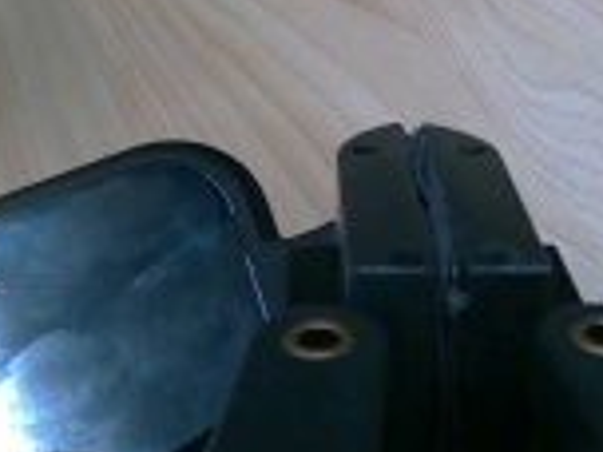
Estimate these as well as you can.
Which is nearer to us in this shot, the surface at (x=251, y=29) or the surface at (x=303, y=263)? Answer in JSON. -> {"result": "surface at (x=303, y=263)"}
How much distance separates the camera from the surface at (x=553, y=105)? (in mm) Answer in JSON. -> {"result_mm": 223}
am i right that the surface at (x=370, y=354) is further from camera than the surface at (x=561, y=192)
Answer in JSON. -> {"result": false}
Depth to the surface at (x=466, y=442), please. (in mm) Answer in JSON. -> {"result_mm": 81}
